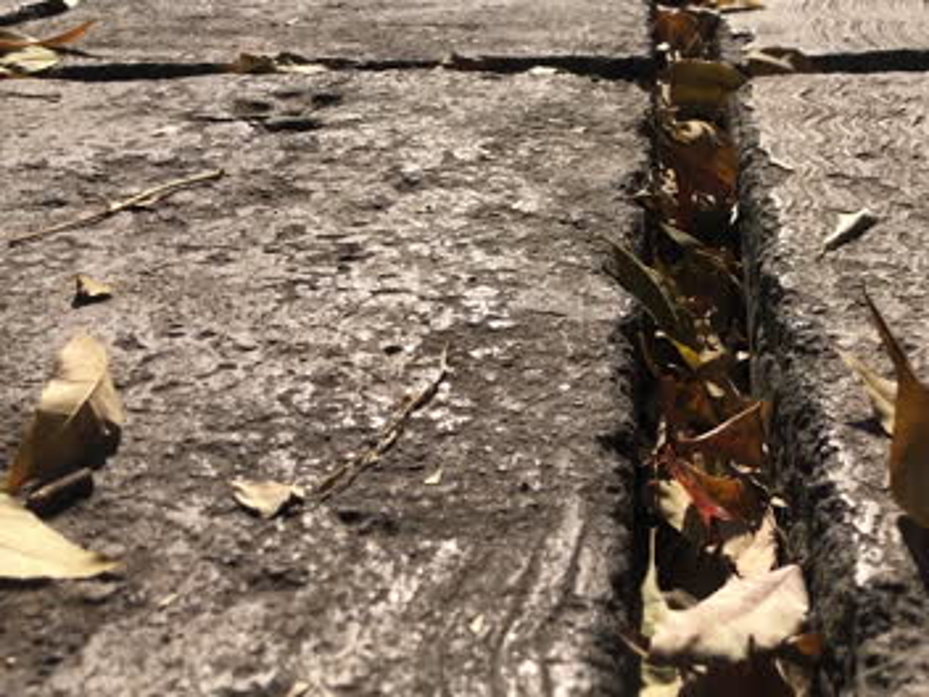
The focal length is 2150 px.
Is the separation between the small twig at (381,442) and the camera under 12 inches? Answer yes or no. no
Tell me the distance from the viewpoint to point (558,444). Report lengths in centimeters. about 43.5 centimeters
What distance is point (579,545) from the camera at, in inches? about 15.8 inches
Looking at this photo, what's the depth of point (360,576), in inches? about 15.3 inches
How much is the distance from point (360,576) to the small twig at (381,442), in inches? about 1.9 inches
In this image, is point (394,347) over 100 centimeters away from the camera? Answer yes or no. no
